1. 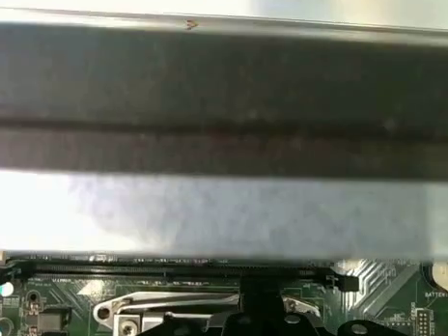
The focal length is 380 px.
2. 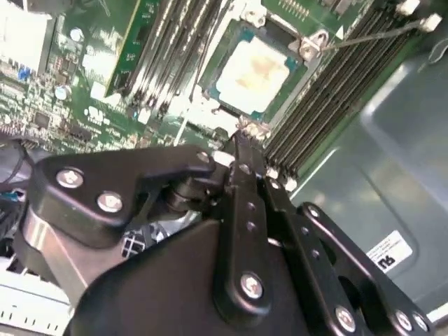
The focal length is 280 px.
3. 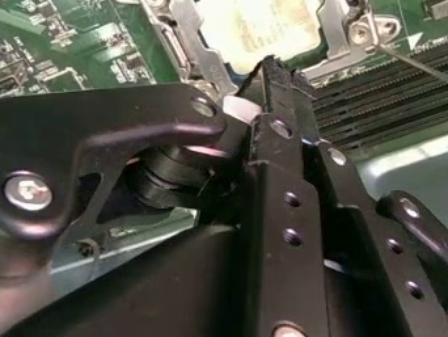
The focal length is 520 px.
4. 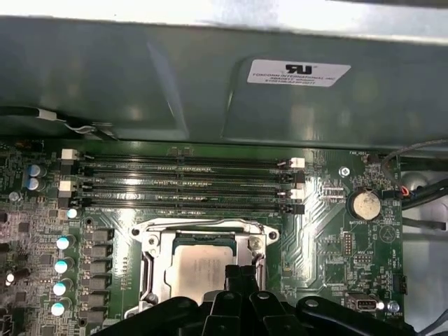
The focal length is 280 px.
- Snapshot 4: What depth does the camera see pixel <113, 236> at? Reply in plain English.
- Measured from the camera, pixel <113, 236> is 7.4 inches away.
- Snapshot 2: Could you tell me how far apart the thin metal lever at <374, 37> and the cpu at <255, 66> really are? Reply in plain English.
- The estimated distance from the cpu at <255, 66> to the thin metal lever at <374, 37> is 3.3 inches.
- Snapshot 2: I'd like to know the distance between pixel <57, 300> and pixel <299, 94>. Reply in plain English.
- The vector from pixel <57, 300> to pixel <299, 94> has a length of 10.1 inches.
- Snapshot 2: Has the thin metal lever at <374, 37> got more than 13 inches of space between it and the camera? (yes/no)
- No
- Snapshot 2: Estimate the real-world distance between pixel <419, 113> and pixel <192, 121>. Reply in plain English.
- A string stretched from pixel <419, 113> to pixel <192, 121> would measure 6.2 inches.
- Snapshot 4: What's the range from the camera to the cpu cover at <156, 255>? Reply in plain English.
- The distance between the camera and the cpu cover at <156, 255> comes out to 7.3 inches.
